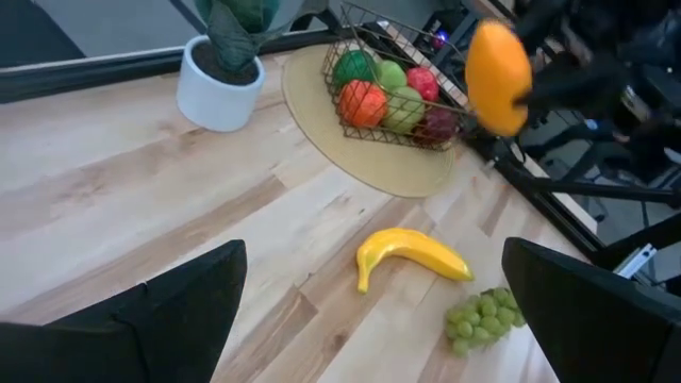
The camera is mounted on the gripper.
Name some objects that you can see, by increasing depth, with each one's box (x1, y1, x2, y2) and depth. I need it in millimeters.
green potted plant: [177, 0, 327, 132], 400 mm
white plant pot: [177, 36, 265, 132], 408 mm
green grape bunch: [445, 287, 526, 357], 419 mm
yellow banana: [356, 228, 475, 294], 450 mm
wire fruit basket: [322, 2, 474, 151], 468 mm
green apple: [382, 86, 425, 134], 579 mm
round beige placemat: [282, 46, 454, 198], 581 mm
green apple: [377, 60, 408, 91], 591 mm
red apple: [412, 107, 459, 145], 621 mm
red apple: [406, 67, 438, 101], 646 mm

